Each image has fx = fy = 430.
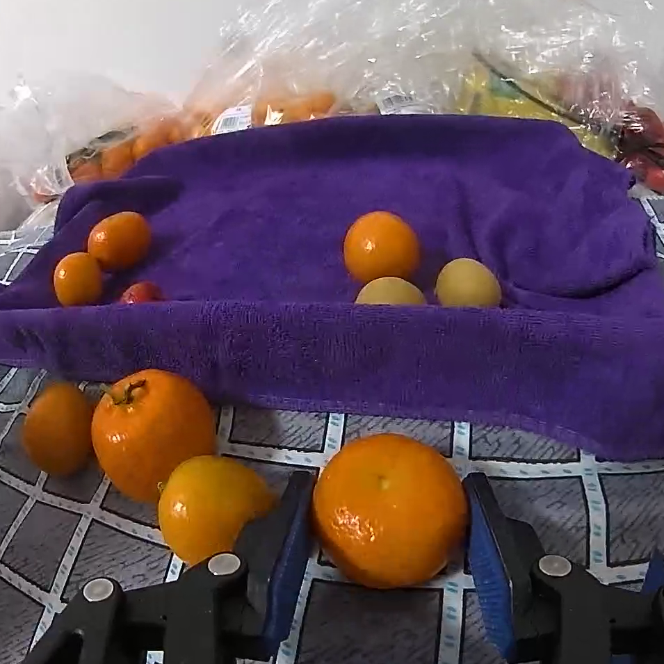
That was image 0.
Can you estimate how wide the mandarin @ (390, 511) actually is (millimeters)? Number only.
39
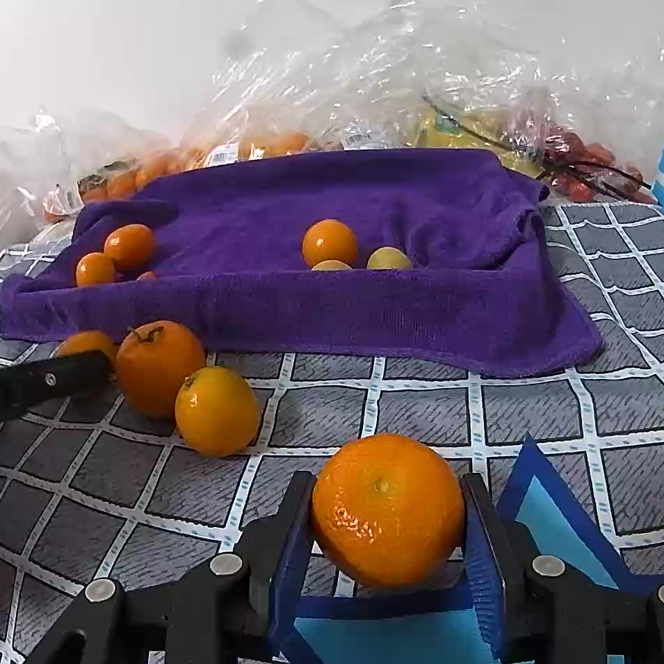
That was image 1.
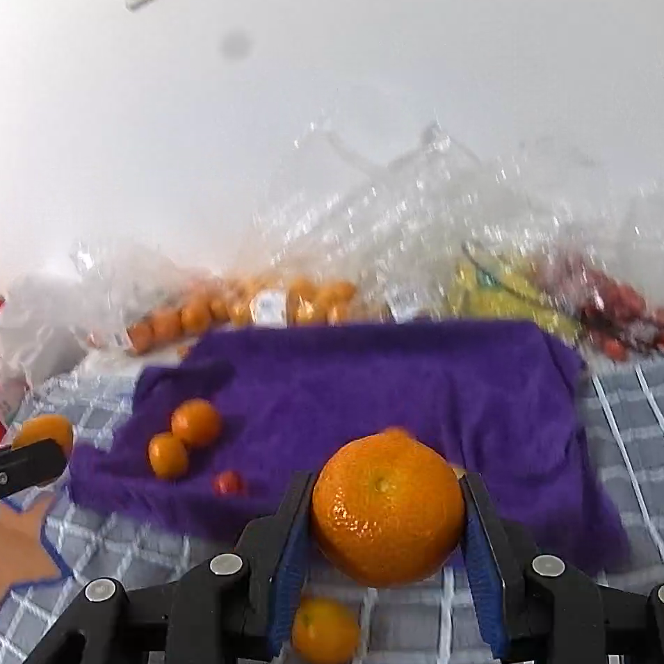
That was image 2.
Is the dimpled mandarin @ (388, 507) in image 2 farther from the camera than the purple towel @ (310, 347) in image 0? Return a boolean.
false
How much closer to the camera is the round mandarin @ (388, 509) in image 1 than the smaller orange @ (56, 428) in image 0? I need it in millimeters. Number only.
28
